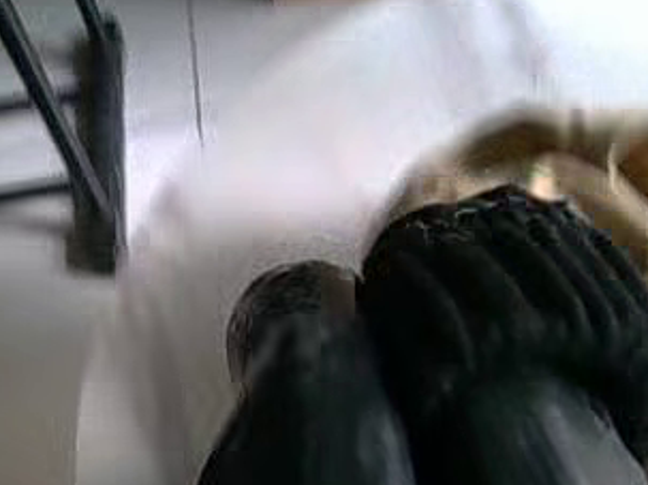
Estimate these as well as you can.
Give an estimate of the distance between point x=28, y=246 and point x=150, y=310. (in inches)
Approx. 26.0 inches.
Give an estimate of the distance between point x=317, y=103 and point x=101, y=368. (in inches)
Approx. 6.2 inches.
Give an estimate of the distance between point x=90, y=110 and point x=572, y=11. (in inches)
Approx. 29.4 inches.
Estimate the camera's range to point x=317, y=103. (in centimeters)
Approx. 40.5 centimeters.
